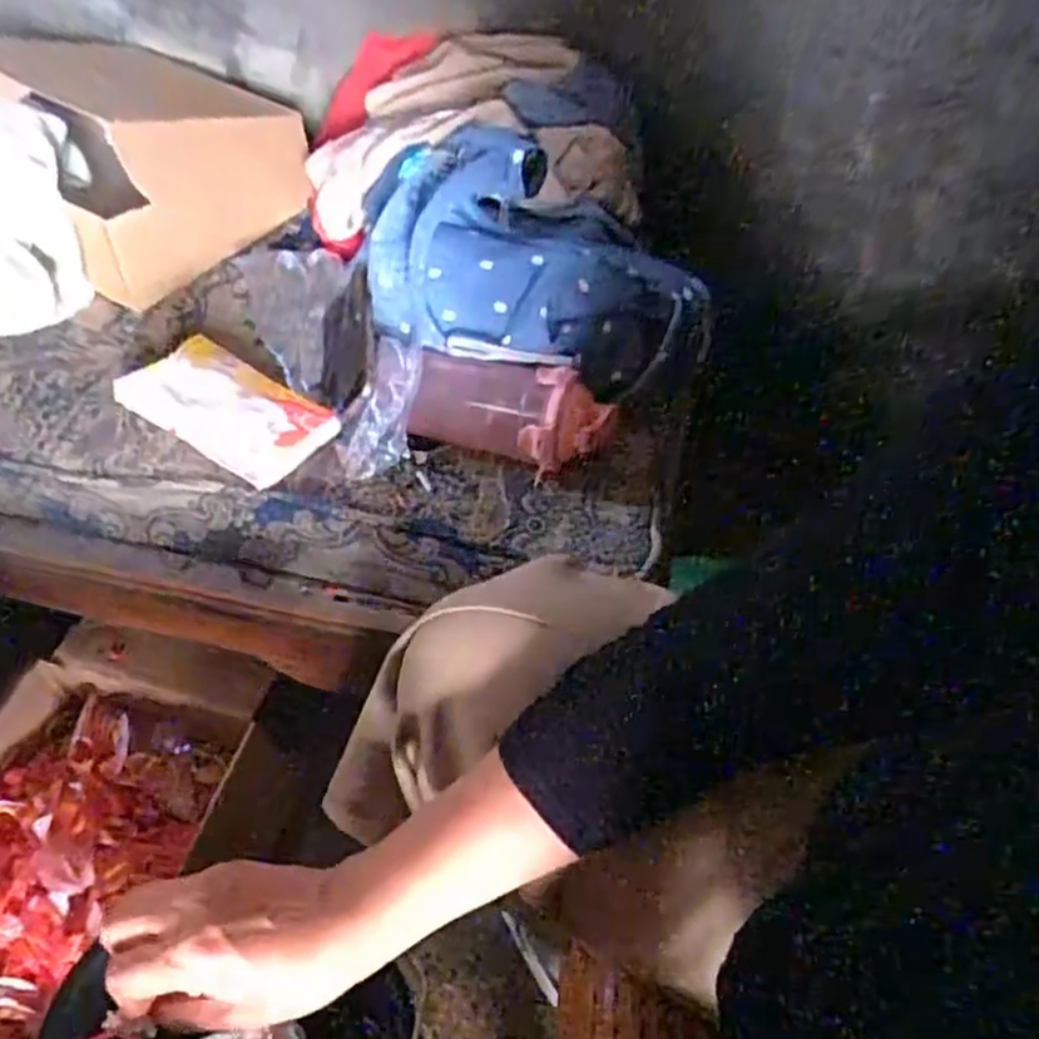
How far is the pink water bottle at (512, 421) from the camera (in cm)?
71.3
